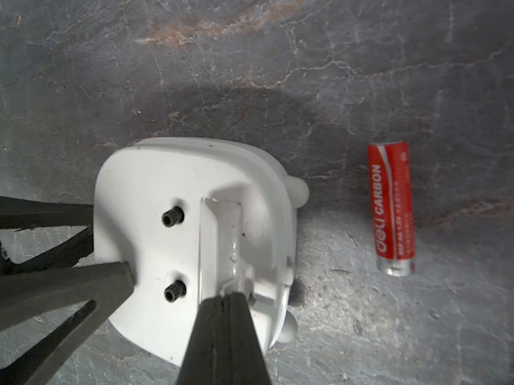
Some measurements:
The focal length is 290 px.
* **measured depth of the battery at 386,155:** 10.9cm
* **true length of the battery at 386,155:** 4.8cm
